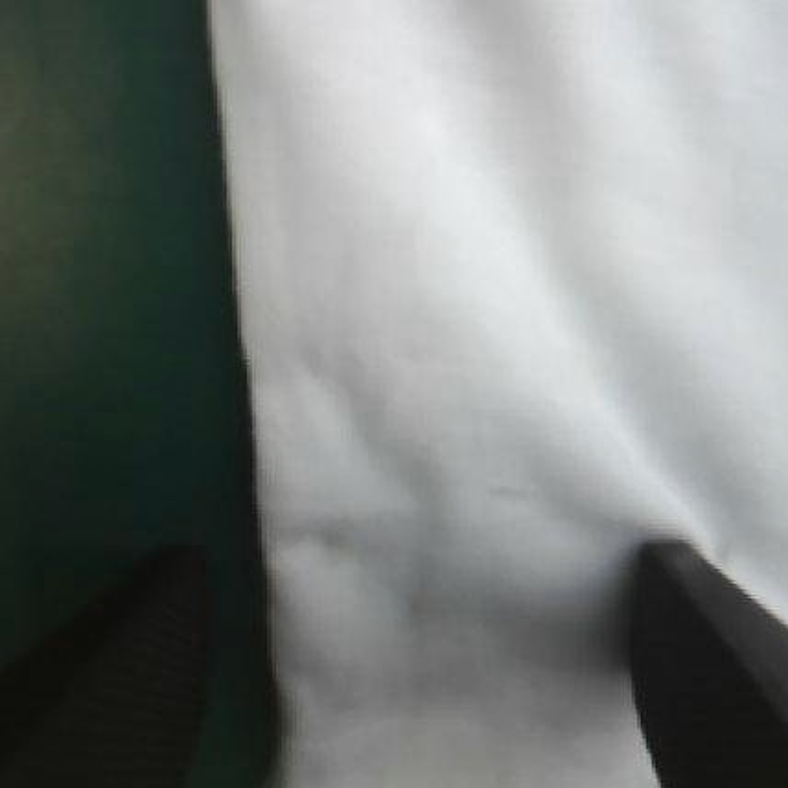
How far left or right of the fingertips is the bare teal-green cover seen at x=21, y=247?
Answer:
left: 4.7 cm
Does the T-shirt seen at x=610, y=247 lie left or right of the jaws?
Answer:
right
